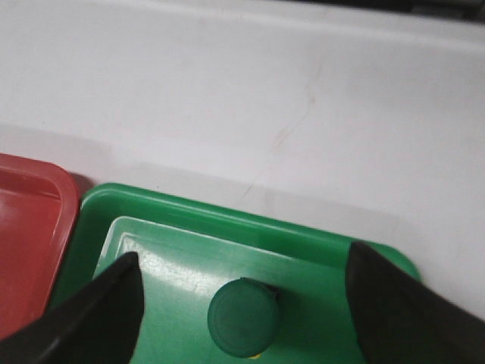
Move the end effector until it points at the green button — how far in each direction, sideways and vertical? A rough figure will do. Translate 2mm to the left and 67mm down.
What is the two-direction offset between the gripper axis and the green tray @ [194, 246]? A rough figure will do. It's 39mm to the left and 82mm down.
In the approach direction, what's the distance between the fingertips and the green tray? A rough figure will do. 150mm from the fingertips.
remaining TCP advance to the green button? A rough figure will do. Approx. 58mm.
